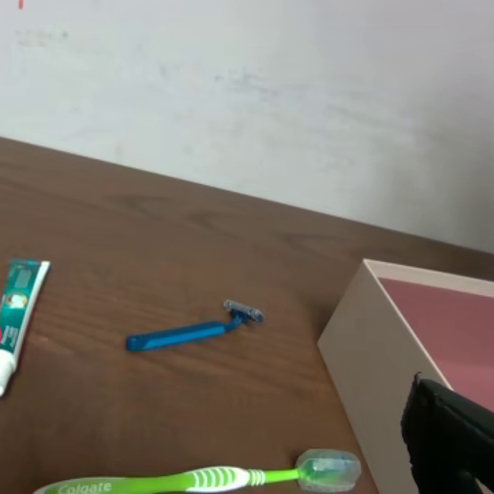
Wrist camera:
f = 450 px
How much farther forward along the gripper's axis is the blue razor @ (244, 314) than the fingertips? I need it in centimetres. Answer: 25.4 cm
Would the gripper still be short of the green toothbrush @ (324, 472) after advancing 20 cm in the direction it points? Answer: No
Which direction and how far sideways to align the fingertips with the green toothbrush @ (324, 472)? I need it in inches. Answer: 3.4 in right
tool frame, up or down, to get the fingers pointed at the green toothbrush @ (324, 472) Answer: Down
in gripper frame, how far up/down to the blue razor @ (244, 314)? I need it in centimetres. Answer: 15.1 cm down
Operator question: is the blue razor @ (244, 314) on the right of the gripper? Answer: Yes
